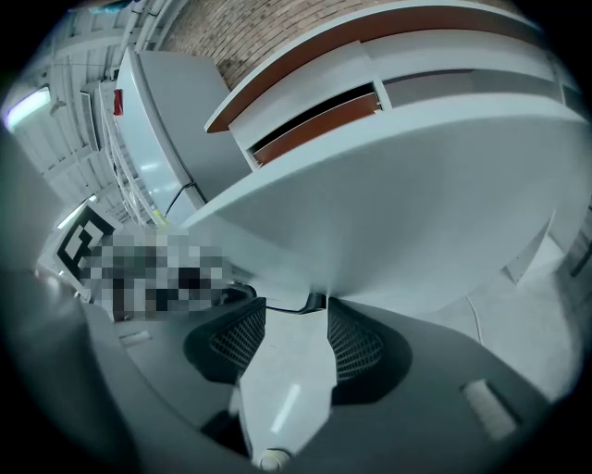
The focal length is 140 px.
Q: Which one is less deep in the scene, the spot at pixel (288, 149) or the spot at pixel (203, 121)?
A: the spot at pixel (288, 149)
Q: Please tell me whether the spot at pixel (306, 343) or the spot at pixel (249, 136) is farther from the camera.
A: the spot at pixel (306, 343)
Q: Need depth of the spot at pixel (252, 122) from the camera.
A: approximately 0.25m
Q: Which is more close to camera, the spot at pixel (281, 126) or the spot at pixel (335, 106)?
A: the spot at pixel (335, 106)
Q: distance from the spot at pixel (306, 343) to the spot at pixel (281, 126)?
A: approximately 0.69m
